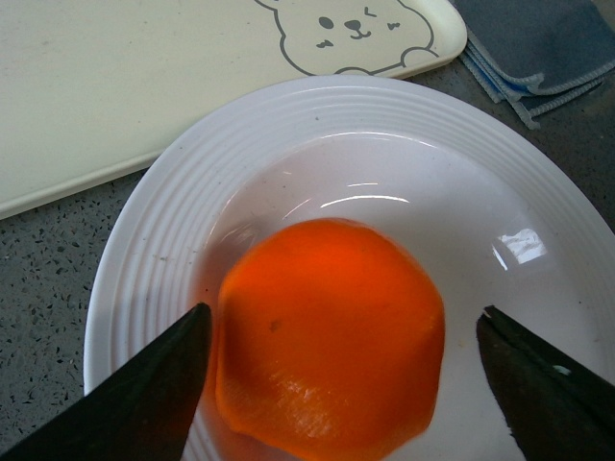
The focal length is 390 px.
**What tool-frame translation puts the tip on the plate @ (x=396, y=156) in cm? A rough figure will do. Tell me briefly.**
Move the gripper 3cm right, 1cm up and 9cm forward.

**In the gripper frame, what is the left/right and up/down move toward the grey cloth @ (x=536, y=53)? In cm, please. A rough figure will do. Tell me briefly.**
Shift 15cm right and 5cm up.

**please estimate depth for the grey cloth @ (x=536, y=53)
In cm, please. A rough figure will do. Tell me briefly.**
Close to 26cm.

